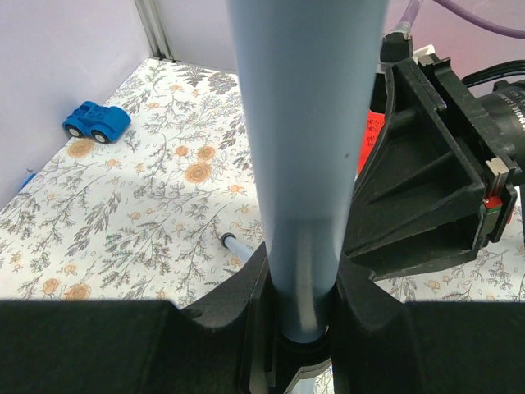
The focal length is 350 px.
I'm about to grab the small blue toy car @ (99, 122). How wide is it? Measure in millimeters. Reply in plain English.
The real width of the small blue toy car @ (99, 122) is roughly 51 millimetres.

